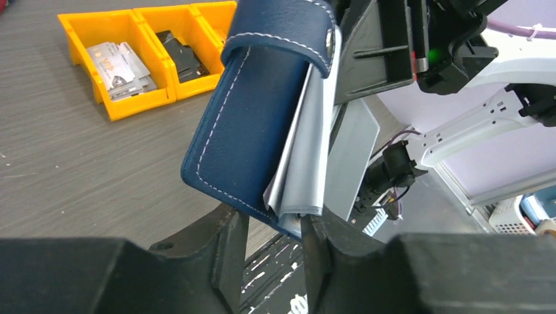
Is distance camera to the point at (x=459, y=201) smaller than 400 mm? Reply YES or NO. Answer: NO
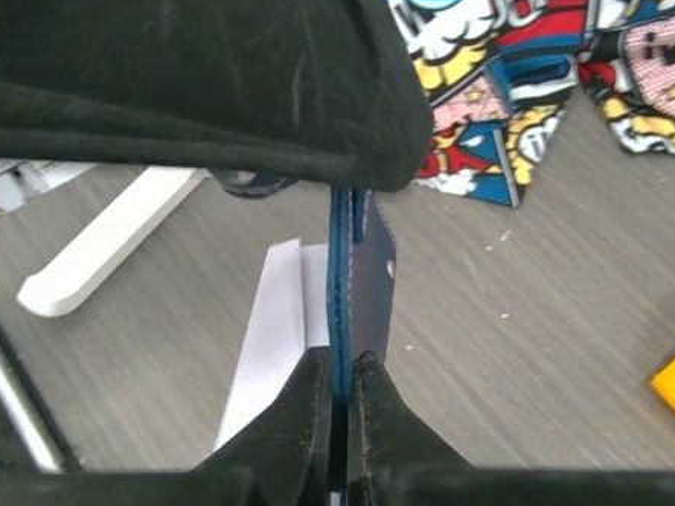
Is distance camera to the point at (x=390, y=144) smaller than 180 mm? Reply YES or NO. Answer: YES
